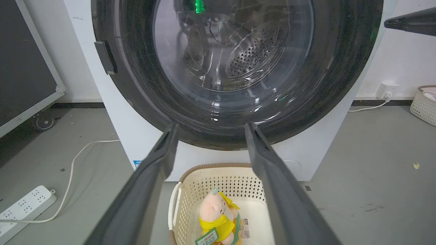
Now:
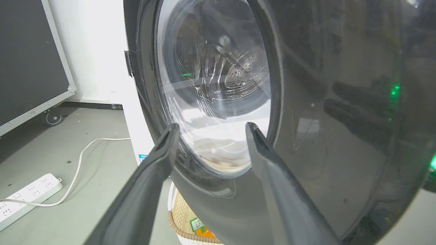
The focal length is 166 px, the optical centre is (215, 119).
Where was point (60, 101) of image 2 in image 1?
[48, 103]
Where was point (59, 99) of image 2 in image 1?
[47, 101]
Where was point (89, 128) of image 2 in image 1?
[83, 130]
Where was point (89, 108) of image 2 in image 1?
[82, 108]
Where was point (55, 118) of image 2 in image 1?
[46, 122]
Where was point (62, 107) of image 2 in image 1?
[53, 109]
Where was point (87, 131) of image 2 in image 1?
[81, 134]
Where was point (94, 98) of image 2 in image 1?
[86, 97]
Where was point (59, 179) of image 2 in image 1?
[52, 191]
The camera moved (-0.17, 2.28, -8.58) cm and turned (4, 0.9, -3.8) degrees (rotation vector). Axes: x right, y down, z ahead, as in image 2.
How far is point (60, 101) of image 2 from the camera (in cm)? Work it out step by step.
Match in image 1: (48, 103)
Lens distortion: too large to triangulate
Depth ≈ 94.2 cm
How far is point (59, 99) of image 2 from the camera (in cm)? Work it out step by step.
Match in image 1: (47, 101)
Lens distortion: too large to triangulate
Depth ≈ 94.0 cm
